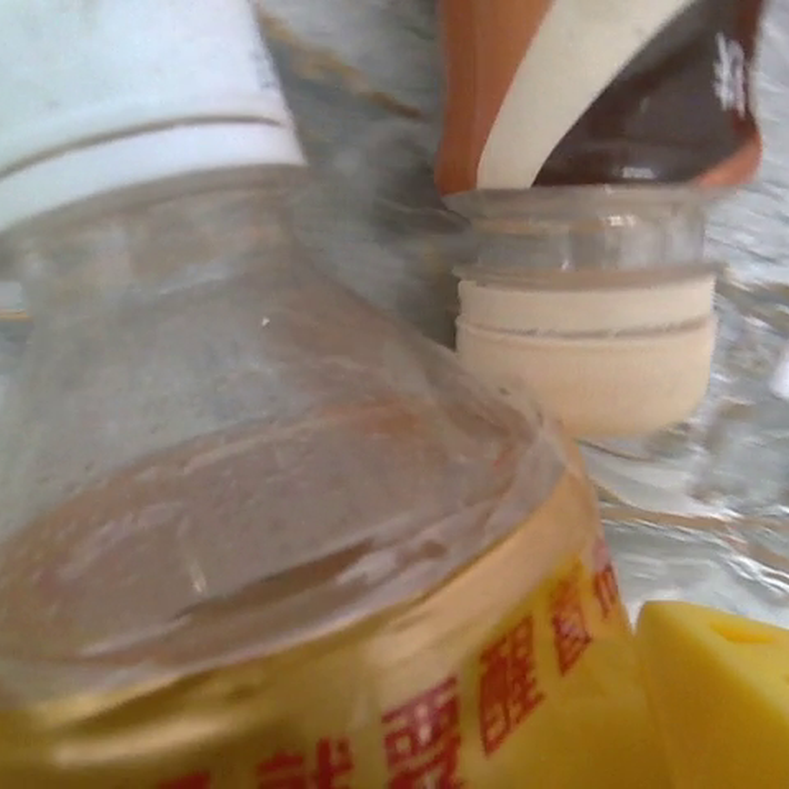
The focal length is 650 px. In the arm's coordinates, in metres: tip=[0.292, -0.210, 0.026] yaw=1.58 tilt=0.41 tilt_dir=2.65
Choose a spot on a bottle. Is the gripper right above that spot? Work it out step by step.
Bottle: pixel (240, 543)
Where the gripper would land: (359, 638)
Gap right in the picture ~ -0.017 m
Gap up in the picture ~ 0.021 m
Picture right, in the arm's axes = (cos(yaw), sin(yaw)) = (cos(1.58), sin(1.58)) = (-0.009, 1.000)
Picture up, in the arm's axes = (-sin(yaw), cos(yaw)) = (-1.000, -0.009)
Move = gap right * picture right + gap up * picture up = -0.017 * (-0.009, 1.000) + 0.021 * (-1.000, -0.009) = (-0.021, -0.017) m
Target = tip + move = (0.292, -0.210) + (-0.021, -0.017) = (0.271, -0.227) m
Distance to move = sqrt((-0.021)**2 + (-0.017)**2) = 0.027 m
Lined up (within 0.02 m)? 0.027 >= 0.02, so no
